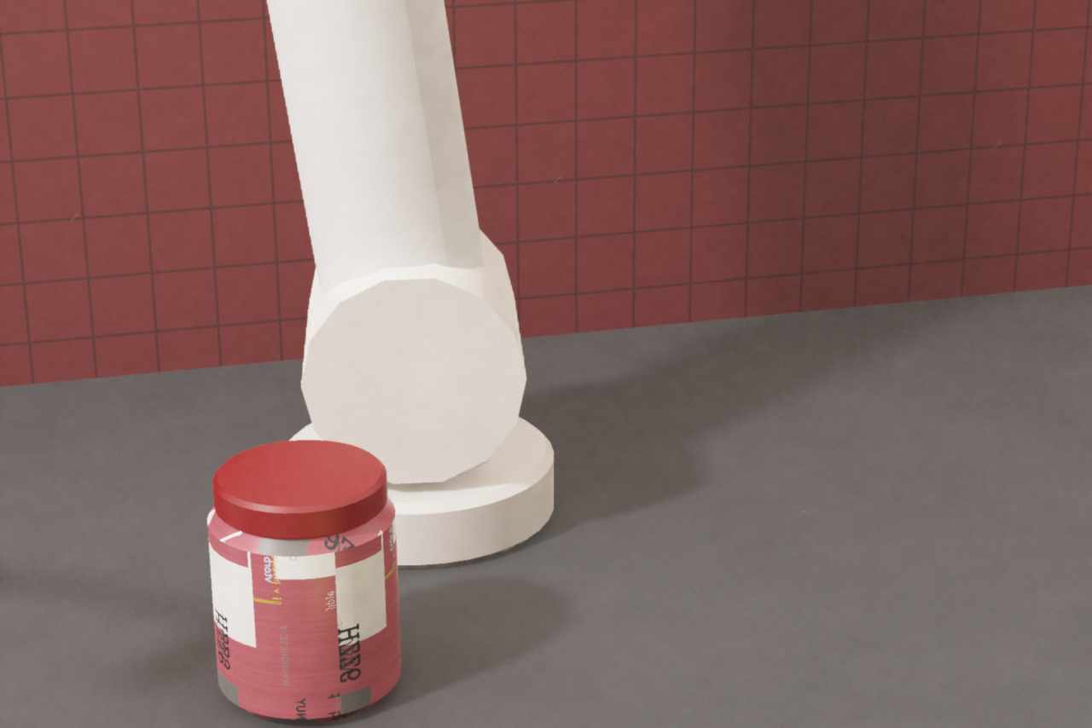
Of the point at (692, 586) and the jar at (304, 580), the one farther from the camera is the point at (692, 586).
The camera sees the point at (320, 592) at a depth of 0.937 meters.
The distance separating the jar at (304, 580) and the point at (406, 122) is roughly 0.234 meters.
In the comparison between the point at (309, 435) and the point at (491, 666), the closer to the camera is the point at (491, 666).
The estimated depth of the point at (199, 534) from the camera is 1.138 meters.
The distance from the camera to the point at (406, 122) comes out to 1.050 meters.
Along the camera's viewing axis, the point at (354, 289) is 1.065 meters out.
